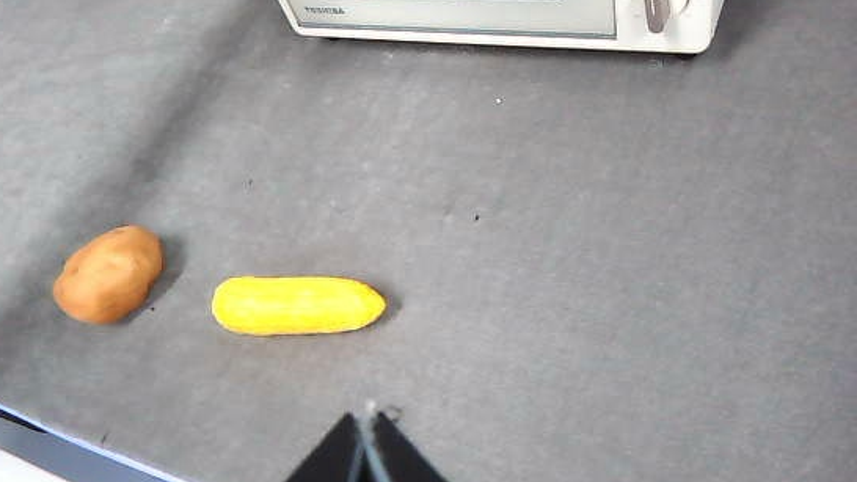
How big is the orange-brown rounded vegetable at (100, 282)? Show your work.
True size: about 9.1 cm
Endpoints: (62, 308), (159, 244)
Size in pixels = sqrt((159 - 62)^2 + (308 - 244)^2) = 116 px
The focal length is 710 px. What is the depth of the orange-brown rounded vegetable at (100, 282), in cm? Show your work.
Depth = focal length * true size / size in pixels = 710 * 9.1 / 116 = 55.7 cm
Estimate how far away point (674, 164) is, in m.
0.505
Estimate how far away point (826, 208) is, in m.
0.454
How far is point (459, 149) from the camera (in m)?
0.574
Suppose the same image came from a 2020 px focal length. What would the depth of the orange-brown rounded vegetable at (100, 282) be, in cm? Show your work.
Depth = focal length * true size / size in pixels = 2020 * 9.1 / 116 = 158.5 cm
